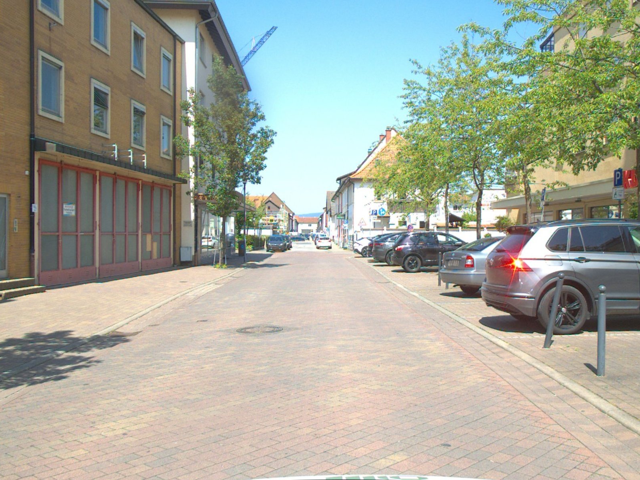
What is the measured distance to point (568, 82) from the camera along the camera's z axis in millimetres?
13692

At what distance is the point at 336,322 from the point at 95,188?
12.9 meters

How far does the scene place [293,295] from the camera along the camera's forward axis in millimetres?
16402

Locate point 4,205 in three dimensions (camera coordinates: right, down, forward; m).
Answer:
(-8.01, -0.84, 16.68)

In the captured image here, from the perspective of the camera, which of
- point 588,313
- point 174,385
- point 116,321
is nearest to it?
point 174,385

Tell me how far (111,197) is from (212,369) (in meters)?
16.4

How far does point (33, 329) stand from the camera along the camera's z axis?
1115cm

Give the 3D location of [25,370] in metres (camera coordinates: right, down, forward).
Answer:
(-3.55, 1.50, 7.94)

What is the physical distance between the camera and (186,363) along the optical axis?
27.0ft

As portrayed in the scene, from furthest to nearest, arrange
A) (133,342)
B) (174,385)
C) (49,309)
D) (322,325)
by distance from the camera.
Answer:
(49,309) → (322,325) → (133,342) → (174,385)

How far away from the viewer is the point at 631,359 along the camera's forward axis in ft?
24.3

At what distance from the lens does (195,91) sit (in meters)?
30.7

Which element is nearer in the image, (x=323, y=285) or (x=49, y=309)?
(x=49, y=309)

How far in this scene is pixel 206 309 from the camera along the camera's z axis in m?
14.1

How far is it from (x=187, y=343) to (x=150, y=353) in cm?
81

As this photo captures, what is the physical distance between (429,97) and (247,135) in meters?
9.18

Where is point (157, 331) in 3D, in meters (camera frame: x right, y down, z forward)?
(-2.78, 1.49, 11.12)

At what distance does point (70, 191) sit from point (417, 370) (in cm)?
1550

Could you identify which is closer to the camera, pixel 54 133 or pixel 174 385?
pixel 174 385

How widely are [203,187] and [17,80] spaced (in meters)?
12.7

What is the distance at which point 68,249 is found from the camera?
1991cm

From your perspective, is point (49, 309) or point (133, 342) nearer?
point (133, 342)

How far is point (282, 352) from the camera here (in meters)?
8.78
